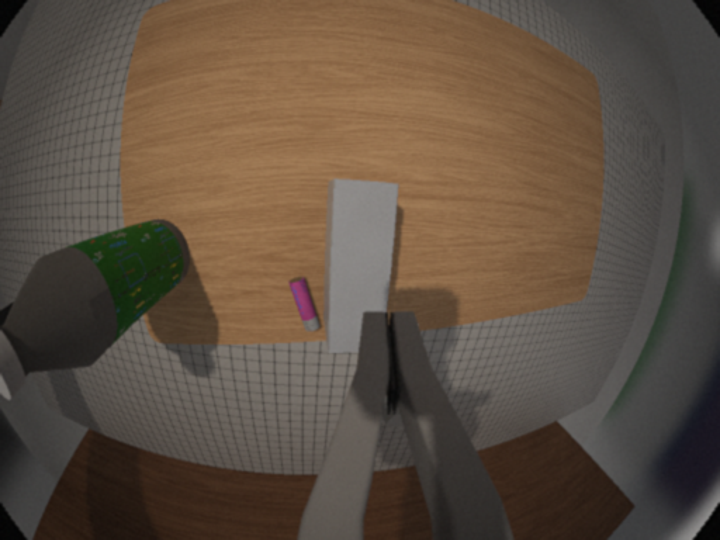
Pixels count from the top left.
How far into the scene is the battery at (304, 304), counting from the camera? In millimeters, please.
228 mm
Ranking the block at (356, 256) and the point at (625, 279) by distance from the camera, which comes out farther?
the point at (625, 279)
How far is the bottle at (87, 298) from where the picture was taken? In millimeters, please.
80 mm
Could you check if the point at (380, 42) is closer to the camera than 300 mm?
yes
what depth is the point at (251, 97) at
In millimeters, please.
180 mm
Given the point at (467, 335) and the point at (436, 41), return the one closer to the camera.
the point at (436, 41)
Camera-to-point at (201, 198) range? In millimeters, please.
198 mm
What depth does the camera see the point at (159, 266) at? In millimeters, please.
155 mm
